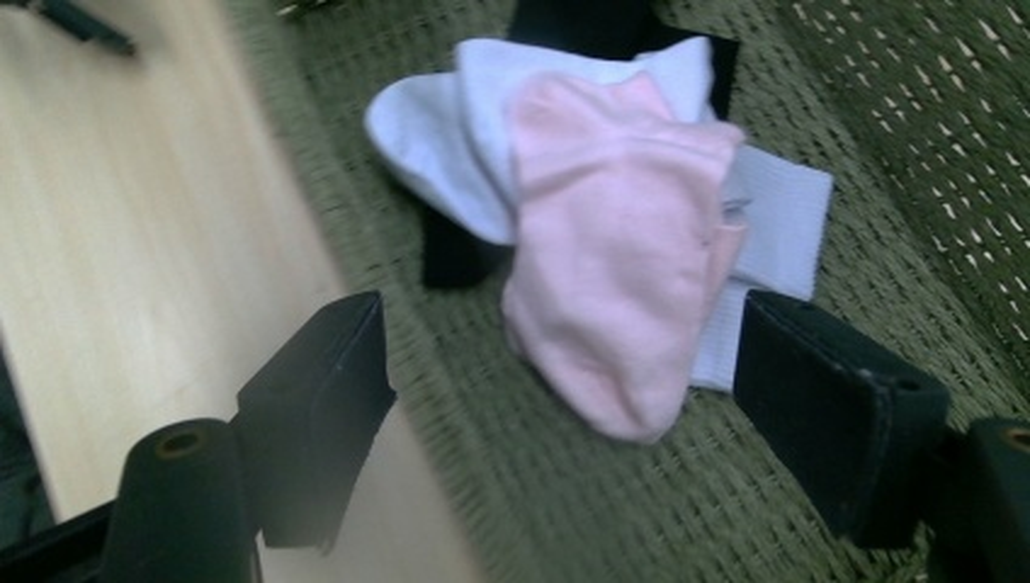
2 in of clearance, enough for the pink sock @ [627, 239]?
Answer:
No.
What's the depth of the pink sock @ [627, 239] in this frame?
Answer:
8.4 in.
